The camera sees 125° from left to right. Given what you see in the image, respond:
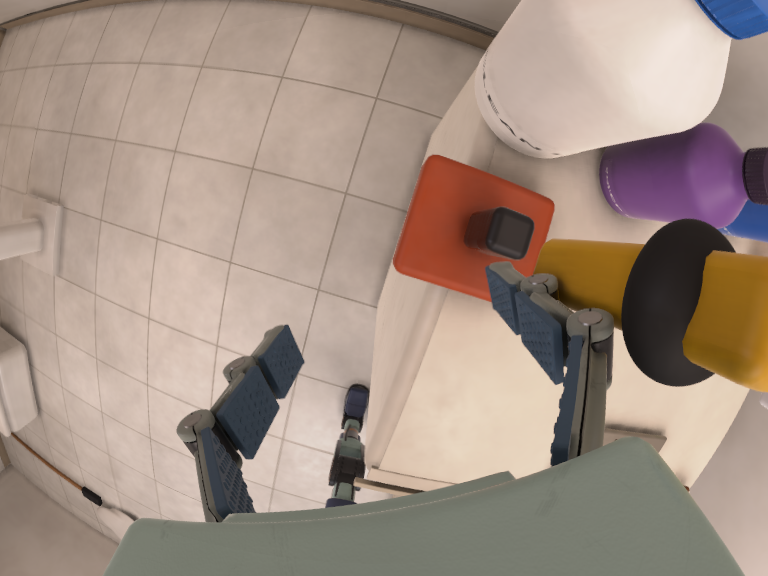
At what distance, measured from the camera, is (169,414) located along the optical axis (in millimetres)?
1418

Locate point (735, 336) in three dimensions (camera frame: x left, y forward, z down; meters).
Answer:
(-0.075, 0.047, 0.010)

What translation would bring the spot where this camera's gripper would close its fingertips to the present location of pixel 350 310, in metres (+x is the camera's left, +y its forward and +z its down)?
(0.124, 1.112, 0.064)

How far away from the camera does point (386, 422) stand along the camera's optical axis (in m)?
0.439

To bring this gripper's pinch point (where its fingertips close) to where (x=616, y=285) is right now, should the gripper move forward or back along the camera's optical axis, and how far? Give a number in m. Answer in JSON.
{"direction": "back", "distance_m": 0.073}

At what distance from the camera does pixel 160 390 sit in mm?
1386

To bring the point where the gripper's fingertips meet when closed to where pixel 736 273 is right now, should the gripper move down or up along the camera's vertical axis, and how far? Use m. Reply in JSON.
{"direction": "up", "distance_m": 0.022}

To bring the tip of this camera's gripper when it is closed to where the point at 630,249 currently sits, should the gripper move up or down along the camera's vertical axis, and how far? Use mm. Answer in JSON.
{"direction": "up", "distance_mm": 31}

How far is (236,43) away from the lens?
1039mm

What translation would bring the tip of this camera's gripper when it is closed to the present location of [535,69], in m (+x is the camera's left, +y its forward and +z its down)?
(-0.103, 0.024, -0.169)

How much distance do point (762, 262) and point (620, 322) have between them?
52 mm

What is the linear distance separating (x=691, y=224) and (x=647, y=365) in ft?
0.132

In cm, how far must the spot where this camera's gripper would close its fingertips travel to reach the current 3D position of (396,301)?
50.9

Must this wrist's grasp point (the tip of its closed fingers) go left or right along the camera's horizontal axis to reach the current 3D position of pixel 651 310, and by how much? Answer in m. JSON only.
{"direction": "right", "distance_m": 0.065}

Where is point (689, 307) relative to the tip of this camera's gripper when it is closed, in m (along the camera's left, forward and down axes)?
(-0.072, -0.107, -0.014)

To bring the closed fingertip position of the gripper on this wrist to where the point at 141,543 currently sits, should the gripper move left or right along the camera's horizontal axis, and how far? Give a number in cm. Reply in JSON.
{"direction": "left", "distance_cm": 4.4}

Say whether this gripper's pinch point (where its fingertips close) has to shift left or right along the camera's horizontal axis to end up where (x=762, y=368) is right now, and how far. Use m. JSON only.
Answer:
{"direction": "right", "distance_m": 0.077}

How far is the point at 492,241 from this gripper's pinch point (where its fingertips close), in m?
0.116

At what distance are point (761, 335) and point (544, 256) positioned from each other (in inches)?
4.50

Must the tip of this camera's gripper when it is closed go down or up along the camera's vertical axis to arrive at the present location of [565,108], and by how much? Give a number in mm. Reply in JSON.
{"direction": "up", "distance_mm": 143}
